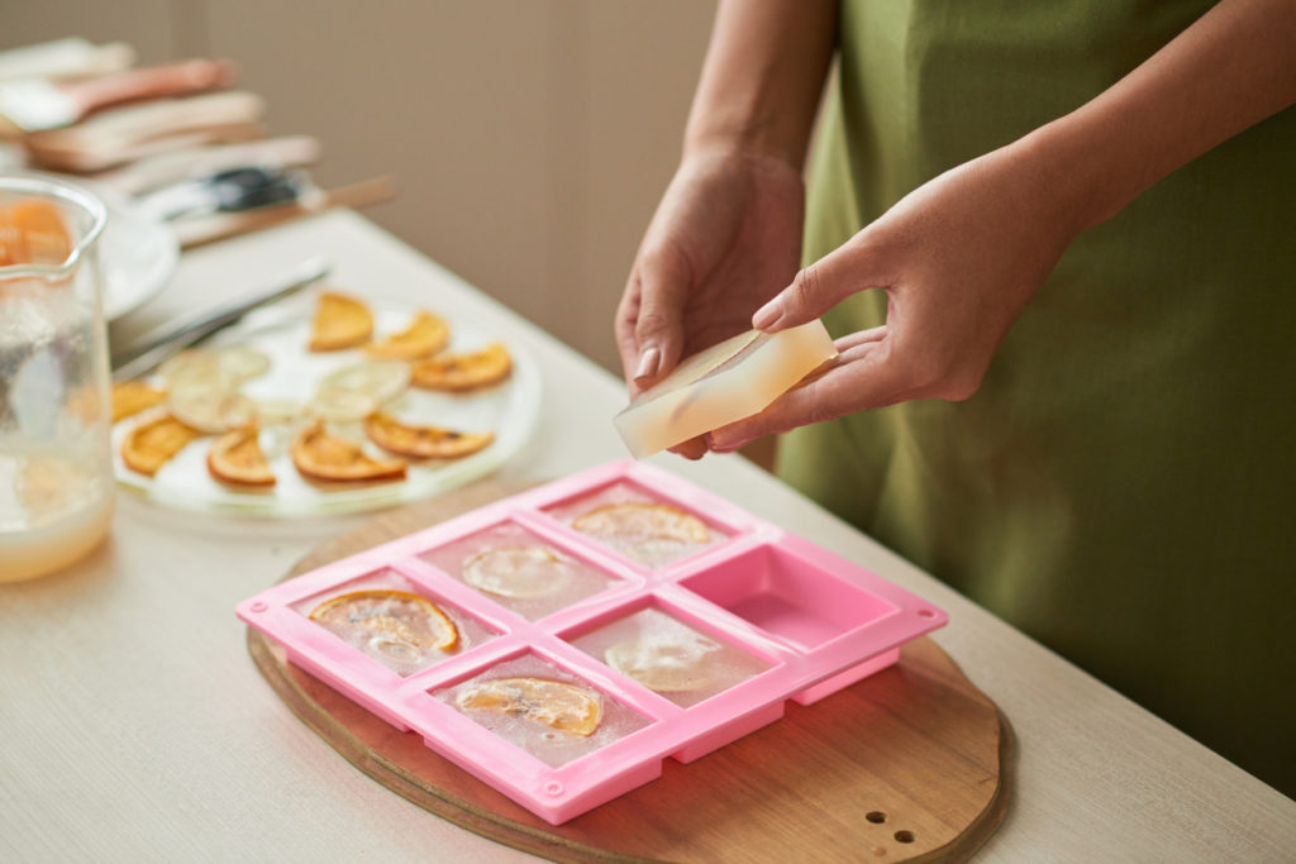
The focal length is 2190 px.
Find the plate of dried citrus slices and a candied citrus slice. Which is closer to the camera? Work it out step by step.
Plate of dried citrus slices: pixel (327, 410), depth ≈ 102.1 cm
Candied citrus slice: pixel (390, 623), depth ≈ 84.9 cm
Comparison: 84.9 < 102.1
Closer to the camera: candied citrus slice
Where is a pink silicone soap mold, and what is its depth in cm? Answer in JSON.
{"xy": [590, 634], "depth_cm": 84.8}
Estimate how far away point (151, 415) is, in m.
1.029
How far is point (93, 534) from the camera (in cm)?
92.4
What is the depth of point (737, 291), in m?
0.959
